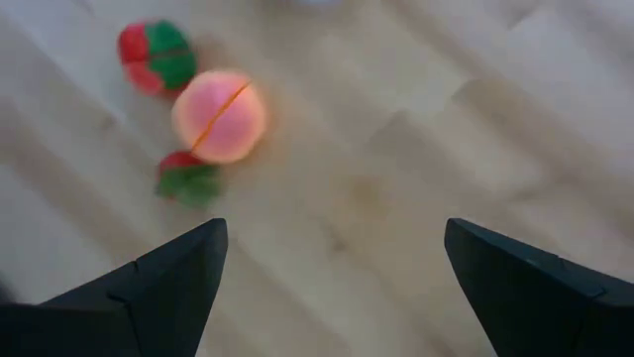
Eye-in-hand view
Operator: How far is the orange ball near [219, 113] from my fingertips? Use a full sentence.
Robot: Measured from the fingertips, the orange ball near [219, 113] is 0.101 m away.
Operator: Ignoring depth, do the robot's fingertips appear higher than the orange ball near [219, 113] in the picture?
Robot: No.
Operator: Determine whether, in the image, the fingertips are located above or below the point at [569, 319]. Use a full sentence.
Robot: In the image, the fingertips are above the point at [569, 319].
